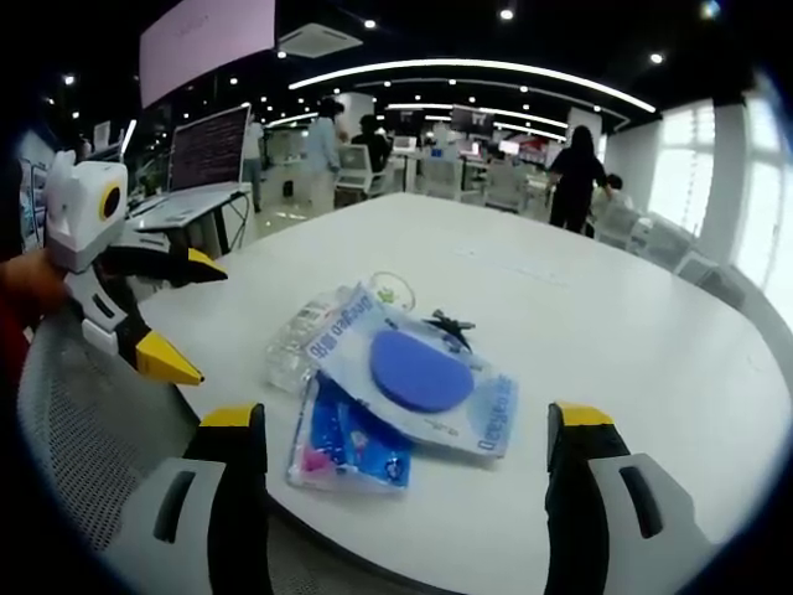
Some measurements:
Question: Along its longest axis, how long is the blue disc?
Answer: 10.1 centimetres

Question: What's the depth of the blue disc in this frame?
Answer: 24.6 centimetres

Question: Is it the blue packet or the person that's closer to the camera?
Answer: the blue packet

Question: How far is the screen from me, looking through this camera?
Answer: 51.7 centimetres

